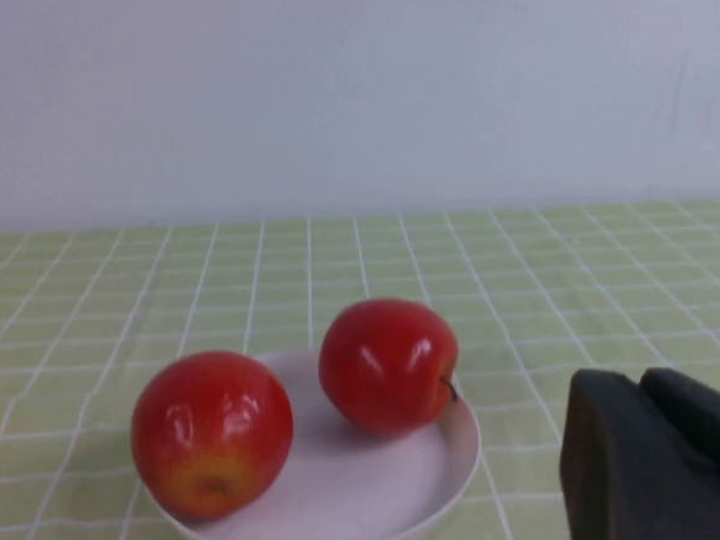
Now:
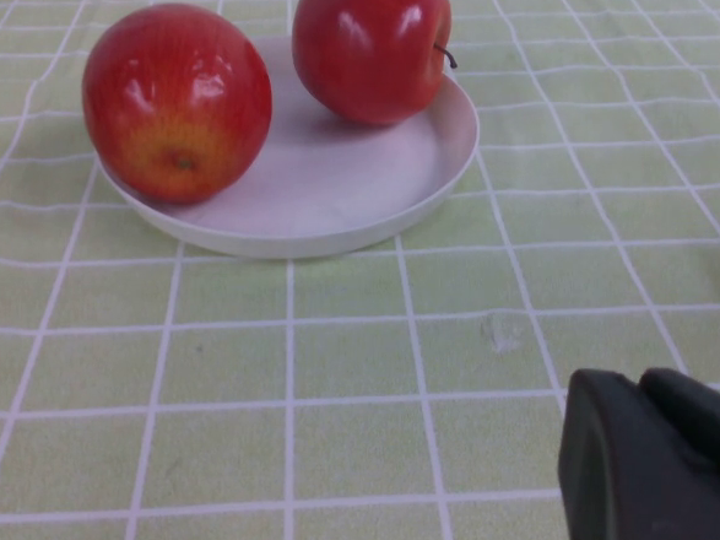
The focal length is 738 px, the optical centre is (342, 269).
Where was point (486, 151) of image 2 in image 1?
[489, 453]
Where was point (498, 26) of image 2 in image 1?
[493, 327]
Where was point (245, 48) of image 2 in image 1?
[269, 383]
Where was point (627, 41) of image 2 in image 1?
[609, 339]
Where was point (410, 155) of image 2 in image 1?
[420, 460]
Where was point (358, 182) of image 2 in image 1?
[374, 490]
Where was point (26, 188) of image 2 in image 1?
[75, 504]
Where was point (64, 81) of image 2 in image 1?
[113, 393]
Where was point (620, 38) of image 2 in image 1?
[602, 337]
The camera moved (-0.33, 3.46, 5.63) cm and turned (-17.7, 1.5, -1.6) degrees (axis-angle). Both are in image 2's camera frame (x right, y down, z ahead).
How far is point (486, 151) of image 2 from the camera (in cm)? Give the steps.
Same point in image 1: (489, 453)
Lens distortion: small
Corrected for the turn = (489, 453) rotated by (17.7, -1.5, 1.6) degrees = (463, 225)
Disparity in y = 225 - 151 = 74 px
Pixels from centre = 225 - 269 = -44 px
Depth = (focal length * move down - pixels from centre * move ahead) / disparity = (738 * 3.46 - (-44) * 5.63) / 74 = (2553.48 - (-247.72)) / 74 = 2801.2 / 74 = 37.9 cm
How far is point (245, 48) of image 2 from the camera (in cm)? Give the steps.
Same point in image 1: (269, 383)
Lens distortion: small
Corrected for the turn = (269, 383) rotated by (17.7, -1.5, 1.6) degrees = (249, 151)
Disparity in y = 151 - 48 = 103 px
Pixels from centre = 151 - 269 = -118 px
Depth = (focal length * move down - pixels from centre * move ahead) / disparity = (738 * 3.46 - (-118) * 5.63) / 103 = (2553.48 - (-664.34)) / 103 = 3217.82 / 103 = 31.2 cm
